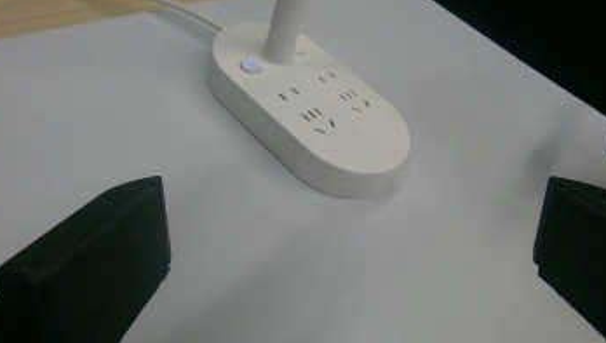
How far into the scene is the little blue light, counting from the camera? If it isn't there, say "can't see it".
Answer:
Estimated at 28.1 centimeters.
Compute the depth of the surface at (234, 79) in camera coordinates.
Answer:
Somewhere near 27.2 centimeters.
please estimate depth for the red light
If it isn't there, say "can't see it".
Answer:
can't see it
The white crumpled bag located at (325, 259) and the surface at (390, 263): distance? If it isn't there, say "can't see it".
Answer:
can't see it
